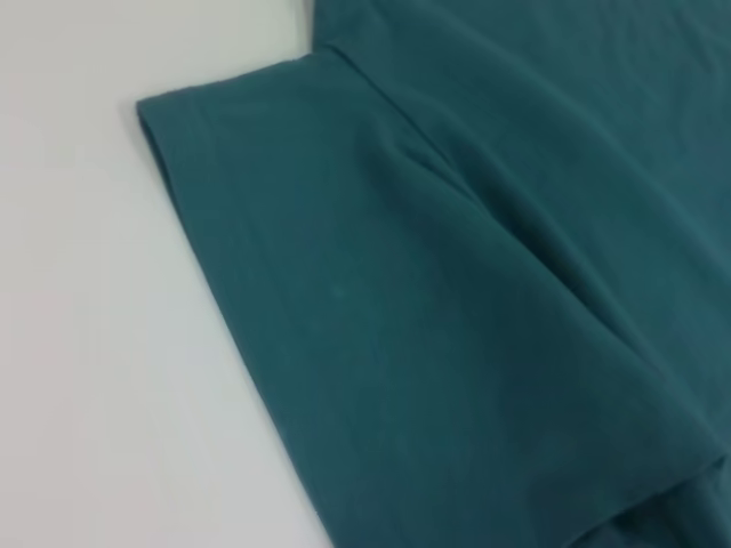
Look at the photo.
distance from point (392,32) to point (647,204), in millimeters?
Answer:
Best guess: 132 mm.
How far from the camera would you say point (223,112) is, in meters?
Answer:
It's roughly 0.246 m from the lens.
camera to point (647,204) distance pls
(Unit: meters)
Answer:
Point (647,204) sits about 0.304 m away.
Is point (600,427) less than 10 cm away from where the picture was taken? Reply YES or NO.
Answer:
NO
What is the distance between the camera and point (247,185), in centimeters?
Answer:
I'd estimate 23.7 cm.
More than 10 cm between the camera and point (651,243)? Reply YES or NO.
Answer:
YES
